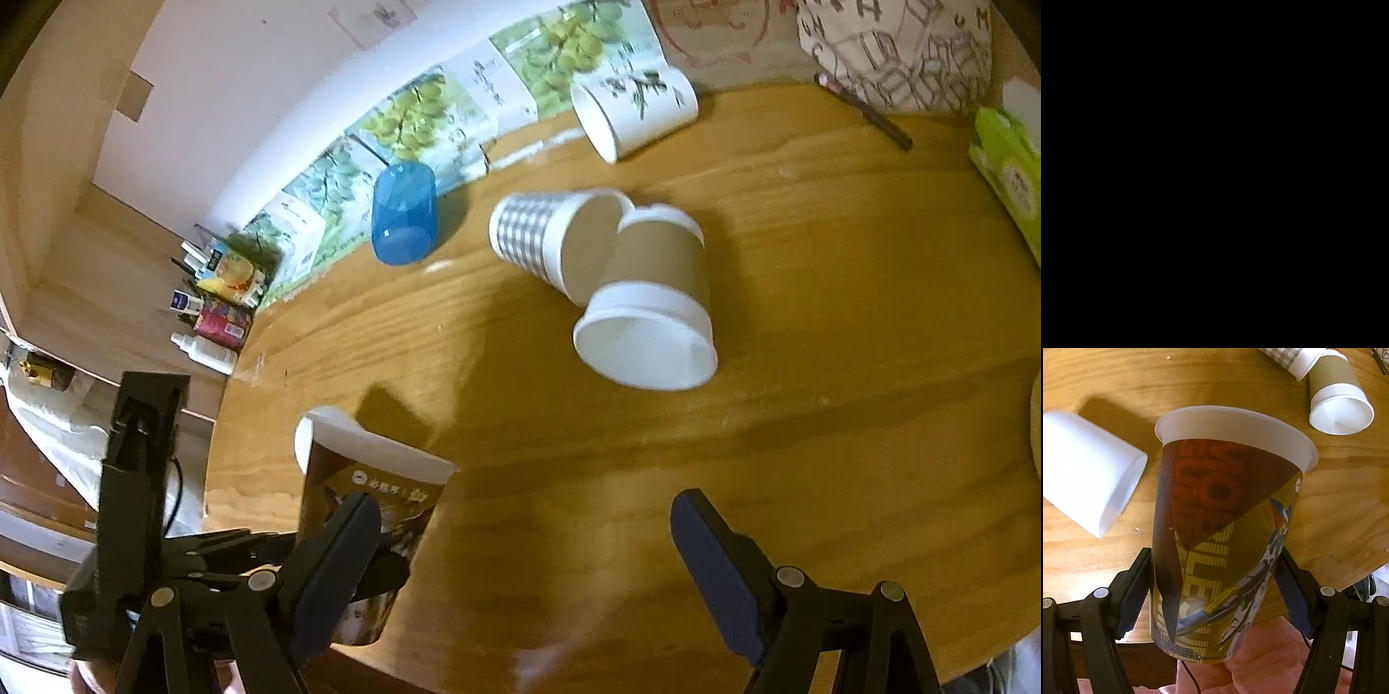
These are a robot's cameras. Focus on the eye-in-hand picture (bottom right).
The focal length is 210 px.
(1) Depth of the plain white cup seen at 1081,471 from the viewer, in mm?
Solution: 102 mm
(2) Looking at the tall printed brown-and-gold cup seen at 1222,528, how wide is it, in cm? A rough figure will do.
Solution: 6 cm
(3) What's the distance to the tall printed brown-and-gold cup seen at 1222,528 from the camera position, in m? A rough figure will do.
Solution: 0.07 m
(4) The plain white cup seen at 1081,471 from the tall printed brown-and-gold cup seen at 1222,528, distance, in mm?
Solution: 89 mm
